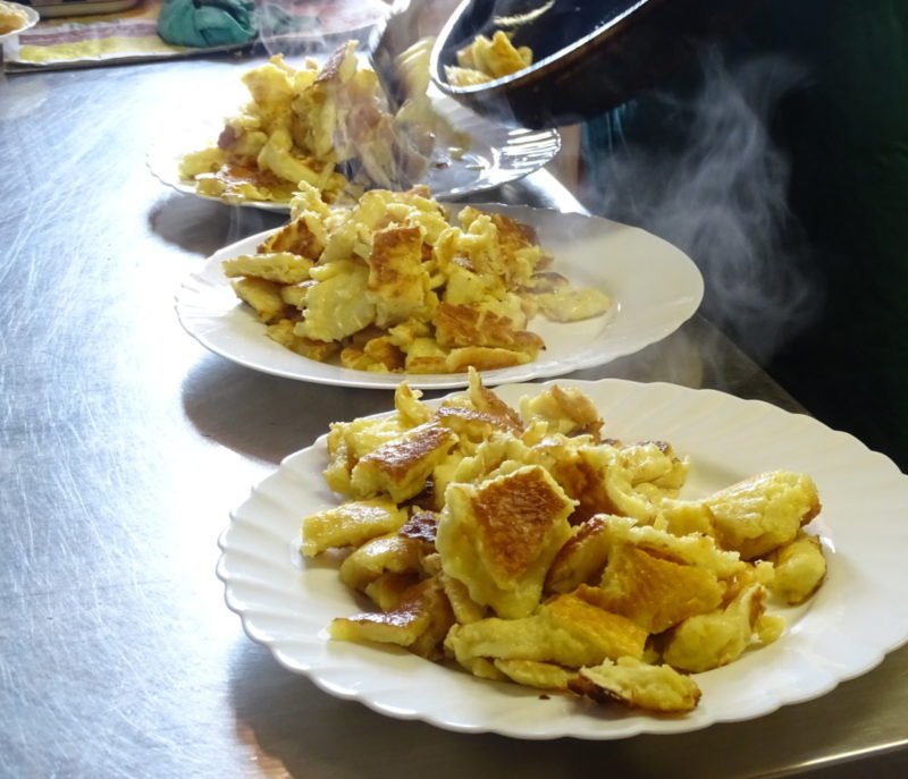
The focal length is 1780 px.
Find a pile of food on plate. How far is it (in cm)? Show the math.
Position in the image: (556, 548)
Edges: (311, 516), (806, 598)
Span in the image = √((806 − 311)² + (598 − 516)²) = 502 px
Physical span ≈ 17.5 cm
Distance from the camera = focal length × physical span / span in the image = 1780 × 17.5 / 502 = 62.1 cm
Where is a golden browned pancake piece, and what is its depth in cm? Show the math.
Position in the image: (504, 538)
Edges: (480, 603), (529, 466)
Span in the image = √((529 − 480)² + (603 − 466)²) = 145 px
Physical span ≈ 5.0 cm
Distance from the camera = focal length × physical span / span in the image = 1780 × 5.0 / 145 = 61.4 cm
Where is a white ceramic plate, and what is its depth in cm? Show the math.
Position in the image: (571, 346)
Edges: (190, 332), (698, 282)
Span in the image = √((698 − 190)² + (332 − 282)²) = 510 px
Physical span ≈ 24.9 cm
Distance from the camera = focal length × physical span / span in the image = 1780 × 24.9 / 510 = 86.9 cm
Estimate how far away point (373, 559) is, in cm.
64.3
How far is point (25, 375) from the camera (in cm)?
86.2
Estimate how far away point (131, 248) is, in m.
1.02
